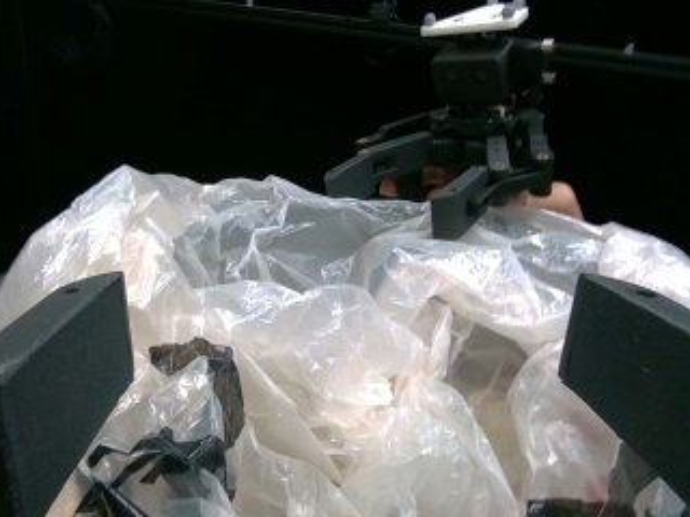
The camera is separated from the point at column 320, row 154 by 1.26 metres.
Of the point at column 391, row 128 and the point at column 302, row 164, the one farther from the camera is the point at column 302, row 164.
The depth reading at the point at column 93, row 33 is 1.30 metres.
